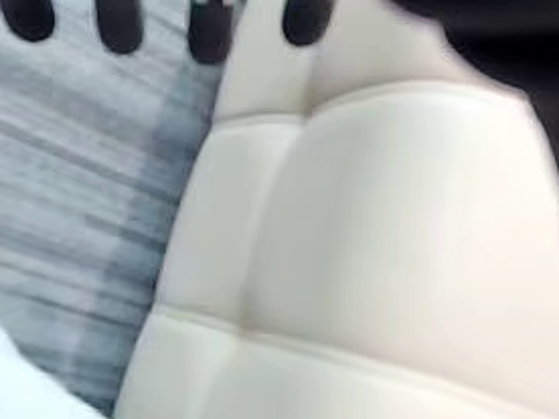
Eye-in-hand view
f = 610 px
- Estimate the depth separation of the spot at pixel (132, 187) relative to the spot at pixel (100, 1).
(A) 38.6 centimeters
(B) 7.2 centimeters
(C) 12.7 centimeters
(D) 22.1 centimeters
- A
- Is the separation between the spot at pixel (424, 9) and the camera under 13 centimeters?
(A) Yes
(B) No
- A
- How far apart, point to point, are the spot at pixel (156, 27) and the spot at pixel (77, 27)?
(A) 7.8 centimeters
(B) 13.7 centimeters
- A
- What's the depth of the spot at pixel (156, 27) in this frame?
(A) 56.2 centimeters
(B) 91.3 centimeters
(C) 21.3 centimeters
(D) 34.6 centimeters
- A
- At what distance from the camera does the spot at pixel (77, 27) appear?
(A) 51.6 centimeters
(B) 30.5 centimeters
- A
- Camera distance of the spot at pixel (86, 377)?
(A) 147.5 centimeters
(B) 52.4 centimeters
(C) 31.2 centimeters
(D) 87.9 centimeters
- B
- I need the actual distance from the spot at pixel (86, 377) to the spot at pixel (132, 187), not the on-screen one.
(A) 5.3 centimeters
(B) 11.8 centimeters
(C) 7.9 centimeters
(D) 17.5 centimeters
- D
